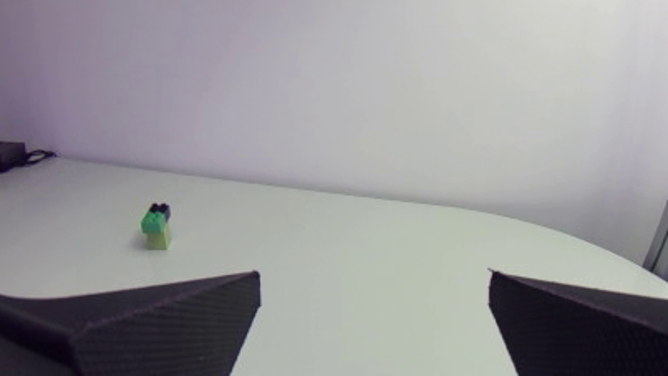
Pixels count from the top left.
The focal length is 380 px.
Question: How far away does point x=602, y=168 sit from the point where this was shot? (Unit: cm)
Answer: 69.7 centimetres

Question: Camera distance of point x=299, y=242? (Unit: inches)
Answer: 23.6 inches

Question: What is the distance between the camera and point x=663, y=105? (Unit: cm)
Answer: 60.9 centimetres

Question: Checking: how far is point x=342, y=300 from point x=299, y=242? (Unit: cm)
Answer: 15.6 centimetres

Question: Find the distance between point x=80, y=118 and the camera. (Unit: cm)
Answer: 87.6 centimetres

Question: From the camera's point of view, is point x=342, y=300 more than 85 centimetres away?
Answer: no

